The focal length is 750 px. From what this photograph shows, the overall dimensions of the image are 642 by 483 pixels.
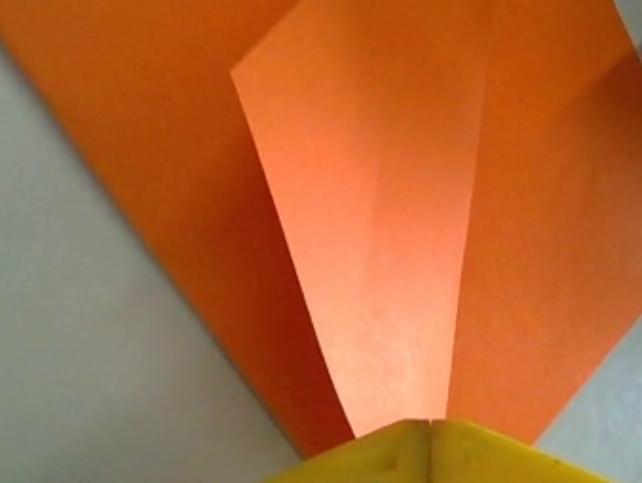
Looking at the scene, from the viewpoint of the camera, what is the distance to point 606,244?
143mm

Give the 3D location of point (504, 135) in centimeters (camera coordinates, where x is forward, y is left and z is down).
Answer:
(12.9, -3.3, -1.9)

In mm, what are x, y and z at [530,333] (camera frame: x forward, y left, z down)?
(135, -39, 17)

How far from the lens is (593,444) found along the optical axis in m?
0.144

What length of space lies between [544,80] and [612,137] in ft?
0.070

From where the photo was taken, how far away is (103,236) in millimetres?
101

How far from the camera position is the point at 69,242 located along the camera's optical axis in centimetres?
9.9

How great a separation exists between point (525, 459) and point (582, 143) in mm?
78

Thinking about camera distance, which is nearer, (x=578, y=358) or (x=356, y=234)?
(x=356, y=234)

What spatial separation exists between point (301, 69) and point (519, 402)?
71 mm

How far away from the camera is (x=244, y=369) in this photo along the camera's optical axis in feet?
0.362

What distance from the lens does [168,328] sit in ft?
0.346

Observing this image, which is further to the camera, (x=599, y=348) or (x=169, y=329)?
(x=599, y=348)

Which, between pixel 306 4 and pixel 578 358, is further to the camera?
pixel 578 358

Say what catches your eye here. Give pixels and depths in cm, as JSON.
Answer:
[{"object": "paper", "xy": [363, 221], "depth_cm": 11.7}]

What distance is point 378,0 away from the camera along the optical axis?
116mm

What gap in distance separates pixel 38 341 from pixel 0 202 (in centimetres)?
1.8

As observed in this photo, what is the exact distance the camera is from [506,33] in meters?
0.128
